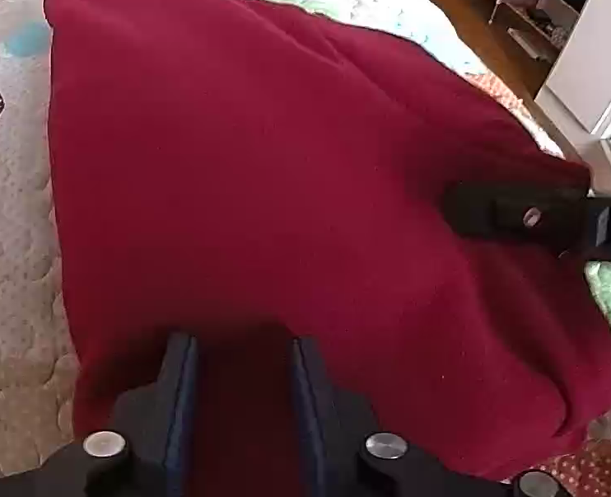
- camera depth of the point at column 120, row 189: 14.2 cm.
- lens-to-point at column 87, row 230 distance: 13.3 cm.
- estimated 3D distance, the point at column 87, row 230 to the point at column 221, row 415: 6.4 cm.
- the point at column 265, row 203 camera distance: 14.9 cm.
